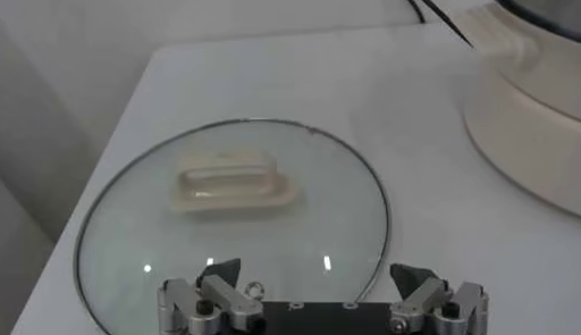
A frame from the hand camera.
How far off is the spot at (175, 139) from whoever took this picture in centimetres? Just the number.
44.1
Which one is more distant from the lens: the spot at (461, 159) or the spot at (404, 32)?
spot at (404, 32)
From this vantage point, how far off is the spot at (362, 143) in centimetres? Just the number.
41.8
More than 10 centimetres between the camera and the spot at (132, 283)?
yes
